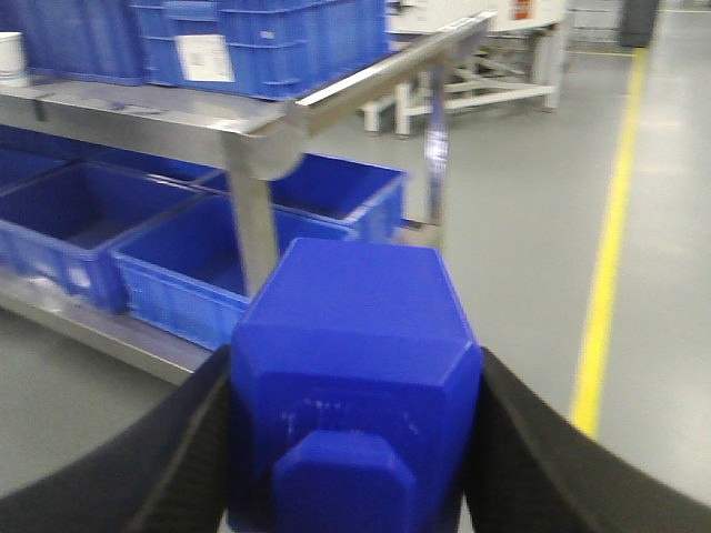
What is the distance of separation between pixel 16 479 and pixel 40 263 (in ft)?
1.719

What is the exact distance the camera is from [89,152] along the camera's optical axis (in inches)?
64.82

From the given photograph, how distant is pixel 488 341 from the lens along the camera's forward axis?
1674 millimetres

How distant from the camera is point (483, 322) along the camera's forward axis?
1758 mm

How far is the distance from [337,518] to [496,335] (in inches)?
66.09

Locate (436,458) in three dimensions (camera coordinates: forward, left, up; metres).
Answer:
(0.097, -0.014, -0.037)

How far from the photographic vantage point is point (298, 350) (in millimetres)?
98

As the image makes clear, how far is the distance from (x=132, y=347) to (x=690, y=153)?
2.921 meters

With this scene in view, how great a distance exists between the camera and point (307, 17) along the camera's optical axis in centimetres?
87.5

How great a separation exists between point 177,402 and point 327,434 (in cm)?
2.6

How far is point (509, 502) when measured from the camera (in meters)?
0.086

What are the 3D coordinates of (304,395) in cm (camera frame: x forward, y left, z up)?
(9.4, 0.9, -2.5)

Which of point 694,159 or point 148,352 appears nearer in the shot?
point 148,352

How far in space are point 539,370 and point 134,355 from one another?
1.070m

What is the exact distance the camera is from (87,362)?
65.23 inches

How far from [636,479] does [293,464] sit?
0.049 meters

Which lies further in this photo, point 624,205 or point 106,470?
point 624,205

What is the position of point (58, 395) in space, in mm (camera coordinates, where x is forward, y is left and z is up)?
(1544, 829, -411)

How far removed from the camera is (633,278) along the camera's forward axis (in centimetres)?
194.7

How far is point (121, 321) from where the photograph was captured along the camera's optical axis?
1179 mm

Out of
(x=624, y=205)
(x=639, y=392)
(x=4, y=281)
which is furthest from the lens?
(x=624, y=205)

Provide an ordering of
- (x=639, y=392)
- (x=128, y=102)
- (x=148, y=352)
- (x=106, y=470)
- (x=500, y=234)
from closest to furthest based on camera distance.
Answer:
1. (x=106, y=470)
2. (x=128, y=102)
3. (x=148, y=352)
4. (x=639, y=392)
5. (x=500, y=234)

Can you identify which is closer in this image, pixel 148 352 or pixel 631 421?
pixel 148 352
